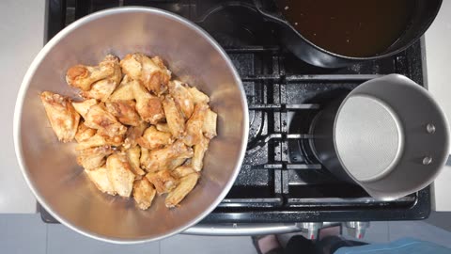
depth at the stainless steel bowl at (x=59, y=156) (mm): 1014
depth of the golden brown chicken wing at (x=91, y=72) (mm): 985
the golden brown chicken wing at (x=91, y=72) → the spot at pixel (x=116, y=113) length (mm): 78
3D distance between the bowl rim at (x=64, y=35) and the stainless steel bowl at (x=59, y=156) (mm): 211
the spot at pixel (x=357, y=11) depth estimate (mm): 988
